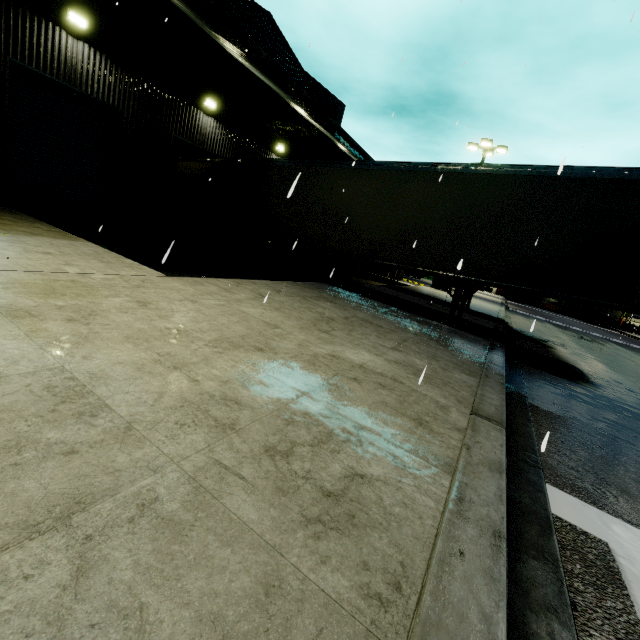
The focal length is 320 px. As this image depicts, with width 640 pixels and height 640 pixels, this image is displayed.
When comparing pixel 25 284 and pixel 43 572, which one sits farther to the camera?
pixel 25 284

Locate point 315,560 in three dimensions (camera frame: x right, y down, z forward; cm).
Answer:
(-2, 103, 137)

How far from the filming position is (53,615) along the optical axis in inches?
38.6

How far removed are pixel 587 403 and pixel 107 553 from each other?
7380 millimetres

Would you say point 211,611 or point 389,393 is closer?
point 211,611

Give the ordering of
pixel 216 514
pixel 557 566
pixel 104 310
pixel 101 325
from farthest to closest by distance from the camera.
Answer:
1. pixel 104 310
2. pixel 101 325
3. pixel 557 566
4. pixel 216 514

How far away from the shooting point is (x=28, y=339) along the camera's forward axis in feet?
7.97

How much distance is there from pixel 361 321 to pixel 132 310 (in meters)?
3.89

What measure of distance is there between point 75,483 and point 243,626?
94 cm

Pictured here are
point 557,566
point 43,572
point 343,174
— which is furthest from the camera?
point 343,174

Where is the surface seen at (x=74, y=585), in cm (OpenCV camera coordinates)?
(-82, 88, 106)

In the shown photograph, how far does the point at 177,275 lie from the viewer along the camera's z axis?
8.86 metres

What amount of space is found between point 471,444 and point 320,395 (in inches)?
51.5

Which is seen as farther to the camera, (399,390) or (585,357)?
(585,357)

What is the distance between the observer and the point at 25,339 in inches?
95.2

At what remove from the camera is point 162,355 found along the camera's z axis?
275cm

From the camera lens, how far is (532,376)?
6719 millimetres

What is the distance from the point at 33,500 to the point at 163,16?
52.4 feet

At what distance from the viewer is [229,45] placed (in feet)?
33.5

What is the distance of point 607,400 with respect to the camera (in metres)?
6.45

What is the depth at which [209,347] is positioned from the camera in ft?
10.4

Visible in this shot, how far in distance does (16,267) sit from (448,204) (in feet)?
28.1

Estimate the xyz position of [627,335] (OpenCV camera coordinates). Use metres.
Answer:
(40.69, 2.05, 42.34)
